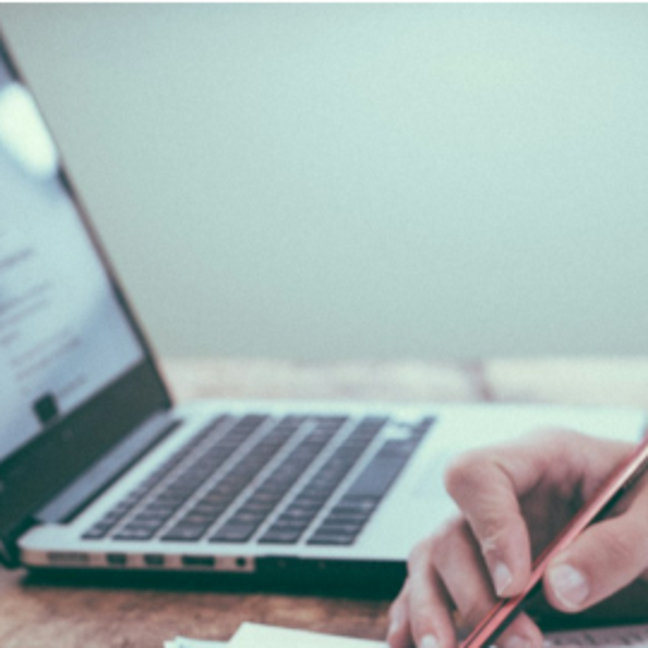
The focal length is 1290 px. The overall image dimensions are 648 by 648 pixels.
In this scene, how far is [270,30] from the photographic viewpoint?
85.7 inches

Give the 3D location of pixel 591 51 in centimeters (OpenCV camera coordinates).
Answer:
(44, -45, 213)

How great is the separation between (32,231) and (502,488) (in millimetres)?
391

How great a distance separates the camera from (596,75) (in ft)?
7.00

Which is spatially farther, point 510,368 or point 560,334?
point 560,334

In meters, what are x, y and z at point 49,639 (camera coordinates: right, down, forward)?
(-0.13, 0.14, 0.60)

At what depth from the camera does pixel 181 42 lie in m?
2.19

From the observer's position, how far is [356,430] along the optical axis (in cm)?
83

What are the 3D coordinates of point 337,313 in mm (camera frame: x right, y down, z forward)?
(23, -18, 2213)

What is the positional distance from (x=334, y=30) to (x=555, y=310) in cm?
59

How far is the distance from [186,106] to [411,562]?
67.7 inches

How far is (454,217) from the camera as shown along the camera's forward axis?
7.16 ft

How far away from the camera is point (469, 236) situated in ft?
7.15

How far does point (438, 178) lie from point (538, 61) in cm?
25

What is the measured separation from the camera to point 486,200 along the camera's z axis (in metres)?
2.18

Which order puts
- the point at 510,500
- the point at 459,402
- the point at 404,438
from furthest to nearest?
the point at 459,402
the point at 404,438
the point at 510,500

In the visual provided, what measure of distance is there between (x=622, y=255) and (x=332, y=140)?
522 millimetres

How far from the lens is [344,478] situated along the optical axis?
0.73 metres

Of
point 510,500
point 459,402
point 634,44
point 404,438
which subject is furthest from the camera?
point 634,44

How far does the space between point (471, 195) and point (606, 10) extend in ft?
1.20

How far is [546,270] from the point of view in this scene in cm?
217

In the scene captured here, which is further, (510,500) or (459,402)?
(459,402)
